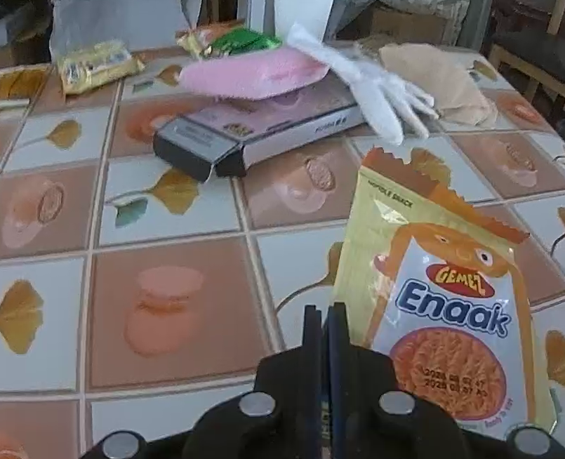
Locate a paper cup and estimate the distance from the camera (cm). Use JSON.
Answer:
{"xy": [304, 5], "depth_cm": 41.4}

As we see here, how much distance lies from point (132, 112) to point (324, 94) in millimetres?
176

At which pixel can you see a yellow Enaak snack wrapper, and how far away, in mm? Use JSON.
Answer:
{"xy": [447, 299], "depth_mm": 124}

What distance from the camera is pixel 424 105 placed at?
37.3 centimetres

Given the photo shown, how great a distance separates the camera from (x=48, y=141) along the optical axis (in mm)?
334

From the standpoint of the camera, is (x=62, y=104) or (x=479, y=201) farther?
(x=62, y=104)

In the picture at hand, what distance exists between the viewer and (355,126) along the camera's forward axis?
36.6cm

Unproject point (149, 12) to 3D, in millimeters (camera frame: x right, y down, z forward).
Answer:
(-444, -697, 1233)

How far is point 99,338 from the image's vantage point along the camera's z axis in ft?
0.678

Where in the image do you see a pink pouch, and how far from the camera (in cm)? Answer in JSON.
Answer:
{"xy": [247, 74], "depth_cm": 29.9}

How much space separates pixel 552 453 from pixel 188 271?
211 mm

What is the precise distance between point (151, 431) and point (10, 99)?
37.3 cm

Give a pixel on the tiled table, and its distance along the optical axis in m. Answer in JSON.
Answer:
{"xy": [50, 306], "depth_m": 0.218}

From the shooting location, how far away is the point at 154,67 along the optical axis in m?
0.440

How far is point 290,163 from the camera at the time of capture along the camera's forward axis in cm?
32.1

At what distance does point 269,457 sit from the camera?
0.233 feet

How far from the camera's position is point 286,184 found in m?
0.304

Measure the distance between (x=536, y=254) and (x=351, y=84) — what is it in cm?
19.5

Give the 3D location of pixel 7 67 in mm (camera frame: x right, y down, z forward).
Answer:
(-792, -448, 981)

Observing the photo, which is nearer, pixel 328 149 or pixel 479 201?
pixel 479 201

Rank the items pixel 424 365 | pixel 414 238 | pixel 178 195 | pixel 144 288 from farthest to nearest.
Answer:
pixel 178 195
pixel 144 288
pixel 414 238
pixel 424 365

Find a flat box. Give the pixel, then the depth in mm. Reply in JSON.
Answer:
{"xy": [261, 134], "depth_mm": 283}
